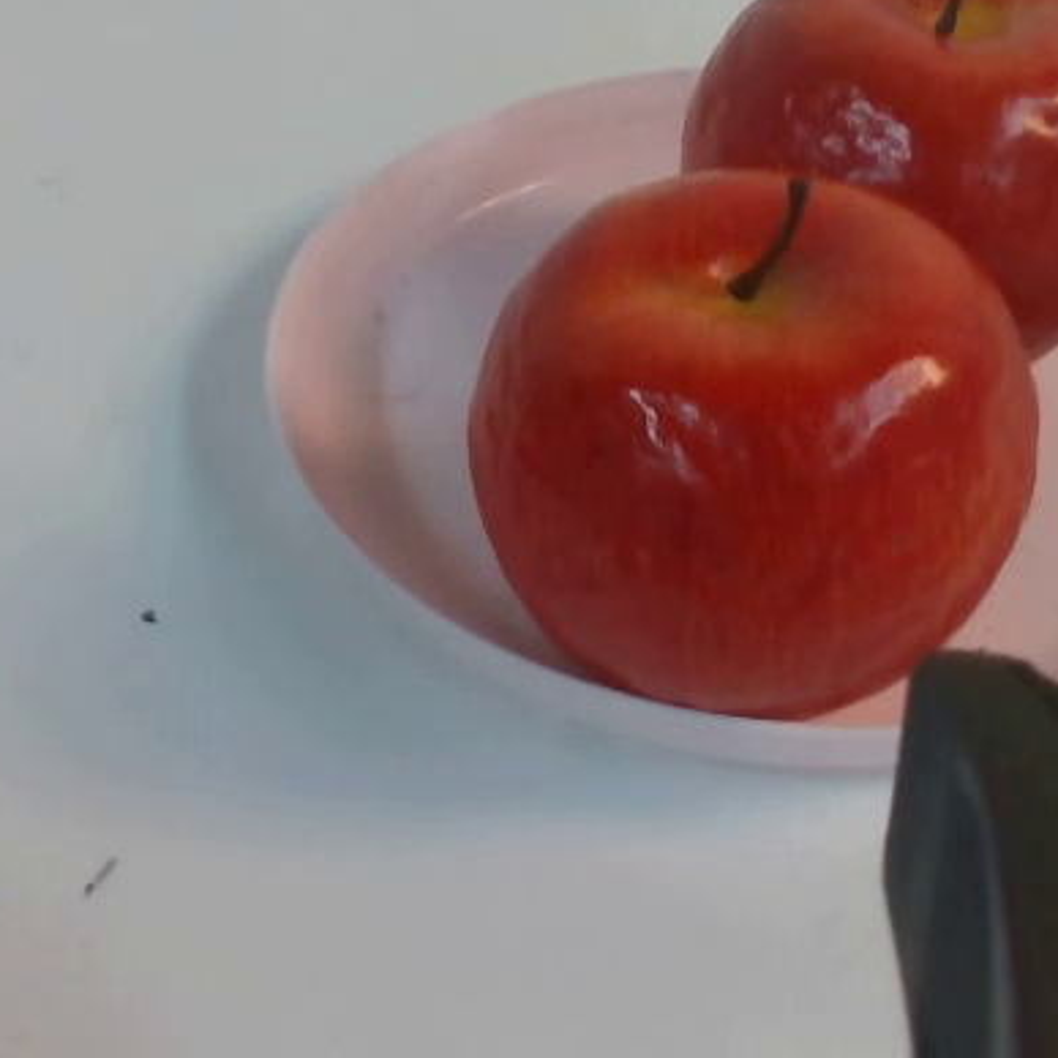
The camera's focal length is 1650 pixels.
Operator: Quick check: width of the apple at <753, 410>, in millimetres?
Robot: 79 millimetres
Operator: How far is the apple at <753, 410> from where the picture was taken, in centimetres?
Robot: 21.3 centimetres.
